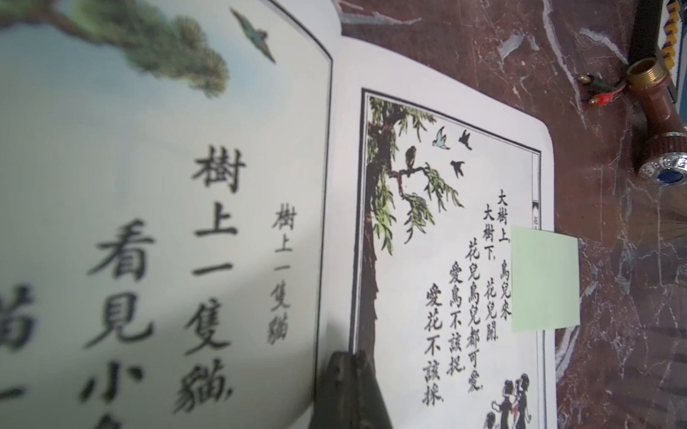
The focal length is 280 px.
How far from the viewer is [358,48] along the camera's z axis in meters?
0.11

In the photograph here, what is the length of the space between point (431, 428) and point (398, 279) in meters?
0.06

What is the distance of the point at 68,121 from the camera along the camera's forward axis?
1.95 inches

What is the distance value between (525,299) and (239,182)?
0.526ft

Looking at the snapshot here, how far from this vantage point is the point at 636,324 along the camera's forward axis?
24.1 centimetres

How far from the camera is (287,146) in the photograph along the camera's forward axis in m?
0.08

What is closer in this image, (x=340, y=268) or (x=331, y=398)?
(x=331, y=398)

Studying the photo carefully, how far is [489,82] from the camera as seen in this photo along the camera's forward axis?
0.512ft

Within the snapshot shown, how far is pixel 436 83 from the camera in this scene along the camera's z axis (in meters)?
0.13

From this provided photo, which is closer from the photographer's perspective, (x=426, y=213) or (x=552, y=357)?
(x=426, y=213)

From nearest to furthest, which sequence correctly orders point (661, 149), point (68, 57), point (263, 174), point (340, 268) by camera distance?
1. point (68, 57)
2. point (263, 174)
3. point (340, 268)
4. point (661, 149)

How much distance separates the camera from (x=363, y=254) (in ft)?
0.35

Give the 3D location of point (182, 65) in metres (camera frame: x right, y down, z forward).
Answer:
(-0.035, -0.031, 0.061)

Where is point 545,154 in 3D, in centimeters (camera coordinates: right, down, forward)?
(12.7, -3.5, 17.5)

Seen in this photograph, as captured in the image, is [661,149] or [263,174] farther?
[661,149]

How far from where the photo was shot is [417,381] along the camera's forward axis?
0.380ft

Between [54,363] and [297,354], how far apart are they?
0.05 m

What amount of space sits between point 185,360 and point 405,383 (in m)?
0.08

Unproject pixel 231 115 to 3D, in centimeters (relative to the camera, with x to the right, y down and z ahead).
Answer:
(-2.7, -2.2, 6.7)

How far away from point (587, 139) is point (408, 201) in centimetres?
19.5

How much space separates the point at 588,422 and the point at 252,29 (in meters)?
0.28

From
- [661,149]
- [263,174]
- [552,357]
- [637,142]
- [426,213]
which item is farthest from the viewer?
[637,142]

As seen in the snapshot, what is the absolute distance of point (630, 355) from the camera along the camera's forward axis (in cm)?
23.1
